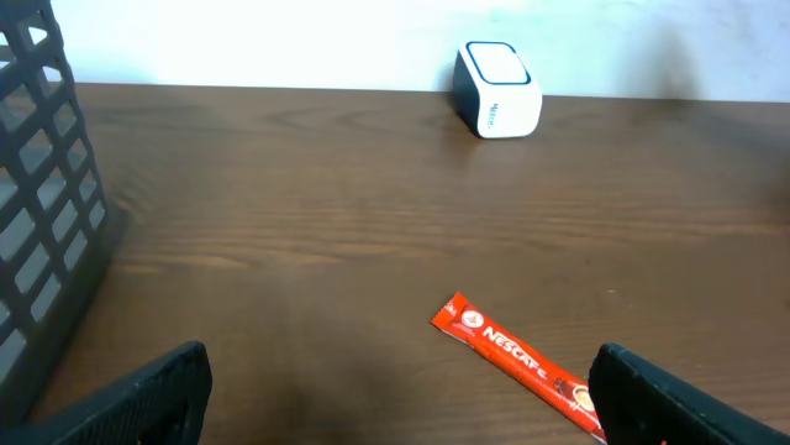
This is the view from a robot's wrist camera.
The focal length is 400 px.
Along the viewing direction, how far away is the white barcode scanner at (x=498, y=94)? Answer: 481 millimetres
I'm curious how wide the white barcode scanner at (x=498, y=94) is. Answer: 115 millimetres
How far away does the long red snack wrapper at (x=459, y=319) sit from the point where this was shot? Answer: 284 millimetres
